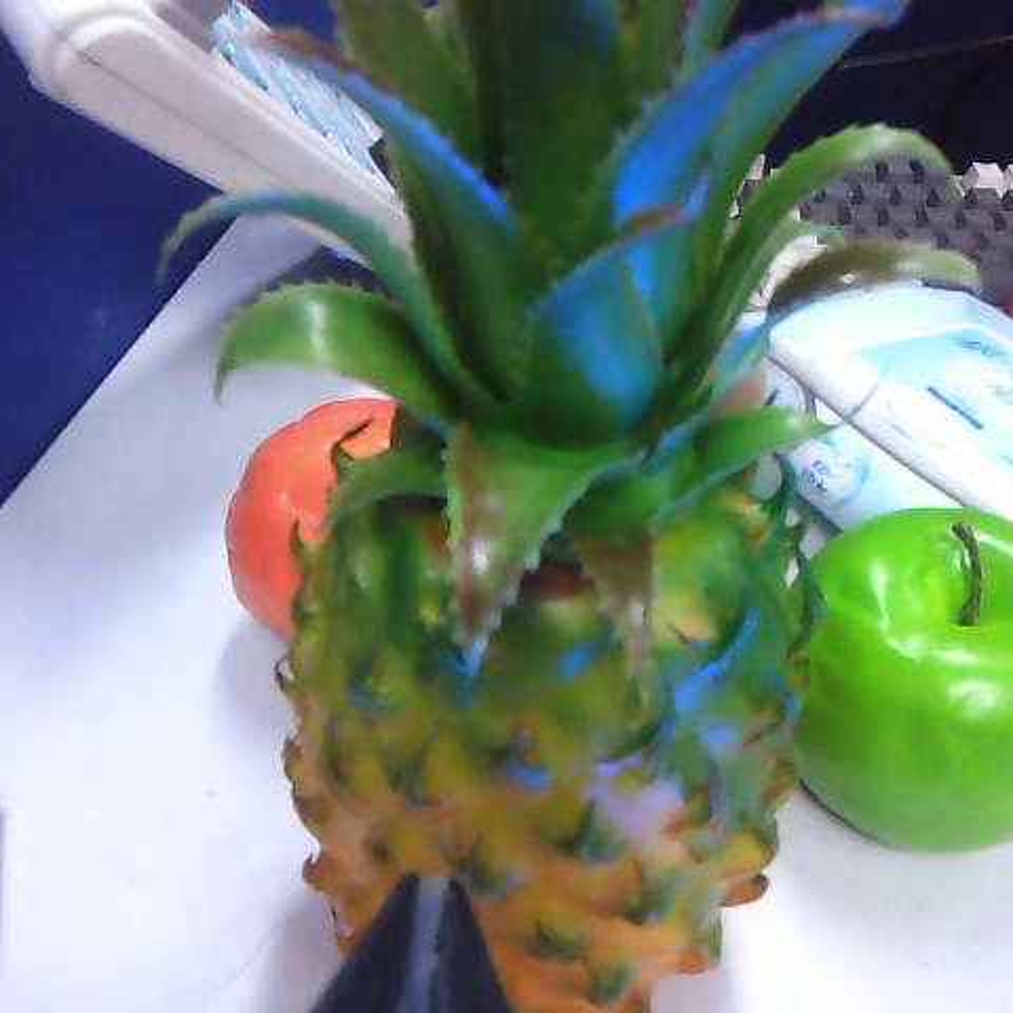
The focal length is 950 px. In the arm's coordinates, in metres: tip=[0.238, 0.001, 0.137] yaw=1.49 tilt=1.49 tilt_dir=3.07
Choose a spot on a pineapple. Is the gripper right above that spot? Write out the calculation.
Pineapple: pixel (539, 716)
Spot straight below the gripper: below the image
Gap right in the image ≈ 0.011 m
Gap up in the image ≈ 0.044 m
Image right, in the arm's axes = (cos(yaw), sin(yaw)) = (cos(1.49), sin(1.49)) = (0.081, 0.997)
Image up, in the arm's axes = (-sin(yaw), cos(yaw)) = (-0.997, 0.081)
Move = gap right · image right + gap up · image up = 0.011 · (0.081, 0.997) + 0.044 · (-0.997, 0.081) = (-0.043, 0.015) m
Goal = tip + move = (0.238, 0.001) + (-0.043, 0.015) = (0.195, 0.016) m
Distance to move = √((-0.043)² + 0.015²) = 0.046 m
Lined up (within 0.02 m)? 0.046 ≥ 0.02, so no
